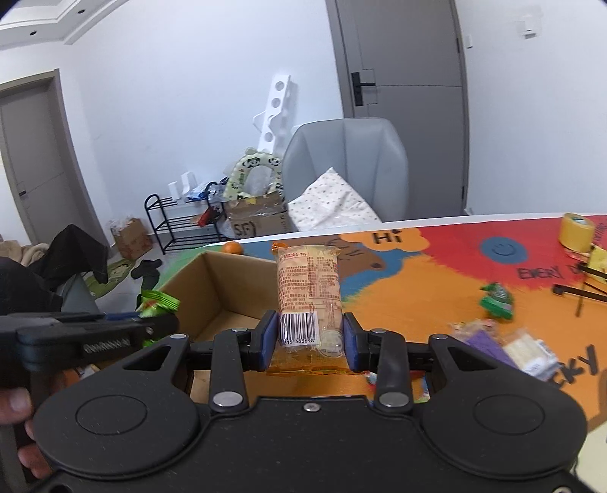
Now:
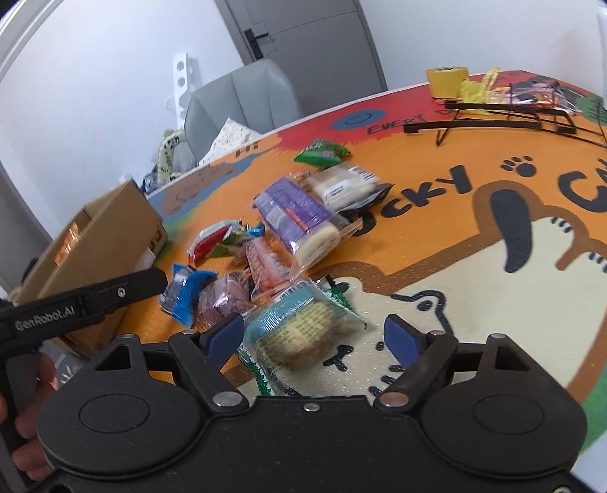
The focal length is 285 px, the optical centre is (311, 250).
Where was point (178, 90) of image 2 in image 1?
[271, 109]
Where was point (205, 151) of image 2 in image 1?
[298, 193]
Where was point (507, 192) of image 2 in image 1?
out of view
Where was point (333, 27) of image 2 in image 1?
[436, 96]
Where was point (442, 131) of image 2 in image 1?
[579, 300]
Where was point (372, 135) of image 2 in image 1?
[524, 281]
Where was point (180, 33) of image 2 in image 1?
[288, 52]
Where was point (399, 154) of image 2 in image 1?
[551, 317]
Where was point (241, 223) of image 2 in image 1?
hidden
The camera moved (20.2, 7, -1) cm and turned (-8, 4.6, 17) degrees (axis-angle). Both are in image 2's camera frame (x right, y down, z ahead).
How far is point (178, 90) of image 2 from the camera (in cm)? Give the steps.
Same point in image 1: (271, 109)
Lens distortion: too large to triangulate
Depth by eye ≈ 151.9 cm
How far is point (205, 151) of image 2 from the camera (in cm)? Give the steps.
Same point in image 1: (298, 193)
Lens distortion: too large to triangulate
Depth by eye ≈ 102.2 cm
